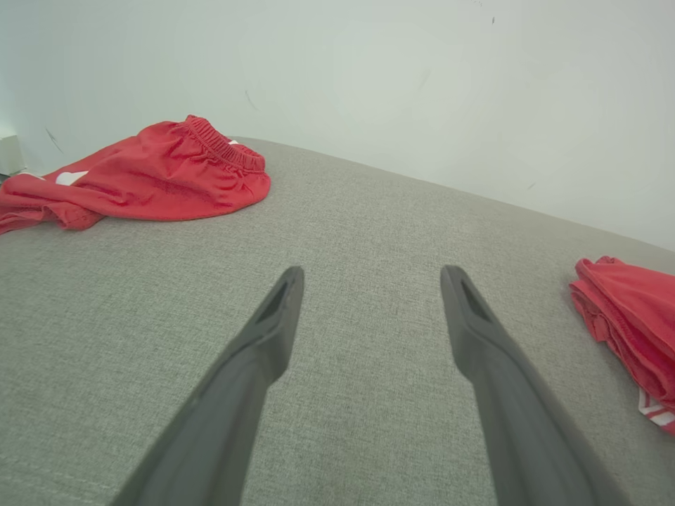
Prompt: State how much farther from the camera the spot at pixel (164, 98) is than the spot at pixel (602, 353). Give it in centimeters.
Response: 45.8 centimetres

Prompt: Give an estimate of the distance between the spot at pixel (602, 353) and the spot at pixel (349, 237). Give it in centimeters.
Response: 23.3 centimetres

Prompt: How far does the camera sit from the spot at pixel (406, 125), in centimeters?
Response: 64.0 centimetres

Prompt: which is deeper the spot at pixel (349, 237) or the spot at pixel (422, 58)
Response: the spot at pixel (422, 58)

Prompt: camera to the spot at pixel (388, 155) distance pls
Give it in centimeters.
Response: 67.3 centimetres

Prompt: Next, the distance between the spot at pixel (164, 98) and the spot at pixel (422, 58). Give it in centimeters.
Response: 50.2 centimetres

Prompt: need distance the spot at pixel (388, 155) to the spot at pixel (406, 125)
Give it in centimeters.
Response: 6.5 centimetres

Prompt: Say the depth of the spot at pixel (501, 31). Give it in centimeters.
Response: 54.1 centimetres

